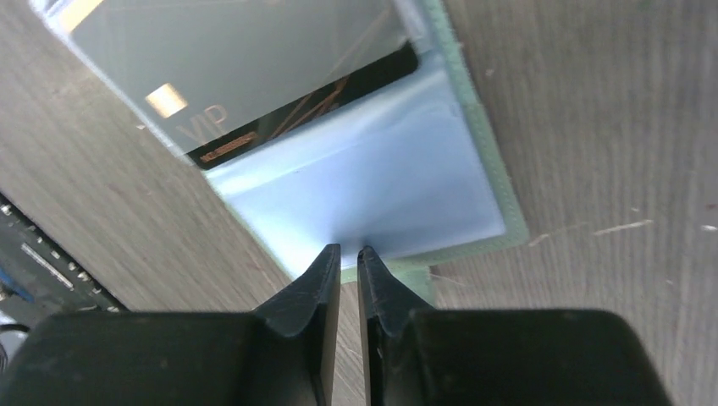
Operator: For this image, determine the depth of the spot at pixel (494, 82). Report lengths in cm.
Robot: About 10.5 cm.
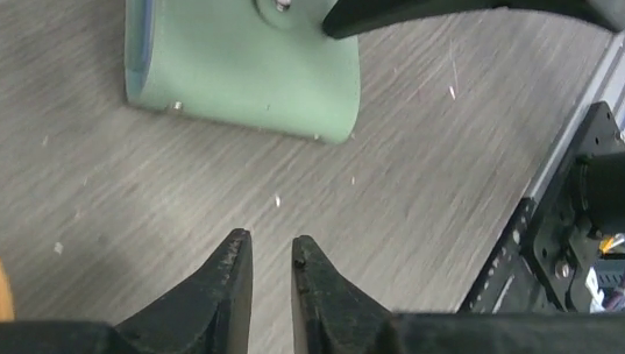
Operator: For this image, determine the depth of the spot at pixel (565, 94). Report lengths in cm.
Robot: About 43.5 cm.
